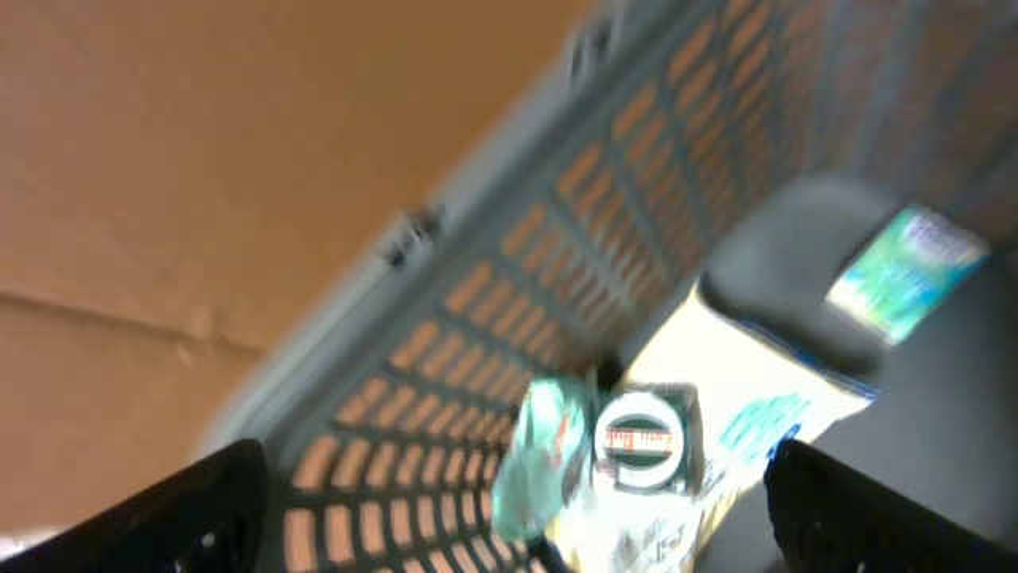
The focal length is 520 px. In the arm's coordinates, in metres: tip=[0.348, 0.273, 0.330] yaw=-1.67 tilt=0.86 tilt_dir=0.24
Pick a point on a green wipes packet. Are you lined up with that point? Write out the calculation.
Green wipes packet: at (546, 463)
Where the gripper would land if it went straight down: (659, 472)
Gap right in the image ≈ -0.076 m
Gap up in the image ≈ 0.005 m
Image right, in the arm's axes = (cos(yaw), sin(yaw)) = (cos(-1.67), sin(-1.67)) = (-0.099, -0.995)
Image up, in the arm's axes = (-sin(yaw), cos(yaw)) = (0.995, -0.099)
Move = gap right · image right + gap up · image up = -0.076 · (-0.099, -0.995) + 0.005 · (0.995, -0.099) = (0.012, 0.075) m
Target = tip + move = (0.348, 0.273) + (0.012, 0.075) = (0.360, 0.348) m
Distance to move = √(0.012² + 0.075²) = 0.076 m
Lined up (within 0.02 m)? 0.076 ≥ 0.02, so no
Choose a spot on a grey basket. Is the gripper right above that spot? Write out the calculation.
Grey basket: at (748, 94)
Where the gripper would land if it went straight down: (659, 472)
Gap right in the image ≈ 0.072 m
Gap up in the image ≈ 0.188 m
Image right, in the arm's axes = (cos(yaw), sin(yaw)) = (cos(-1.67), sin(-1.67)) = (-0.099, -0.995)
Image up, in the arm's axes = (-sin(yaw), cos(yaw)) = (0.995, -0.099)
Move = gap right · image right + gap up · image up = 0.072 · (-0.099, -0.995) + 0.188 · (0.995, -0.099) = (0.180, -0.090) m
Target = tip + move = (0.348, 0.273) + (0.180, -0.090) = (0.528, 0.183) m
Distance to move = √(0.180² + (-0.090)²) = 0.201 m
Lined up (within 0.02 m)? 0.201 ≥ 0.02, so no
